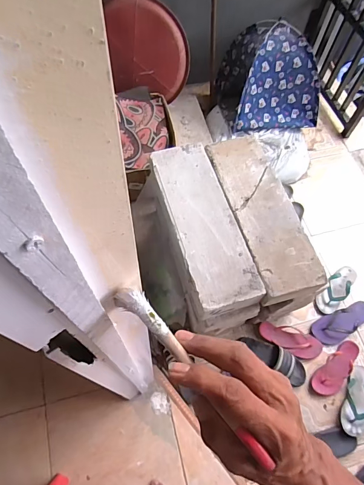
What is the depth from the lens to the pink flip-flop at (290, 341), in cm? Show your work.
Opposite edges: (260, 323), (319, 354)
Real size across the view ≈ 25.3 cm
Size in pixels = √((319 - 260)² + (354 - 323)²) = 67 px
Focal length ≈ 350 px
Distance from the camera = focal length · real size / size in pixels = 350 · 25.3 / 67 = 132.2 cm
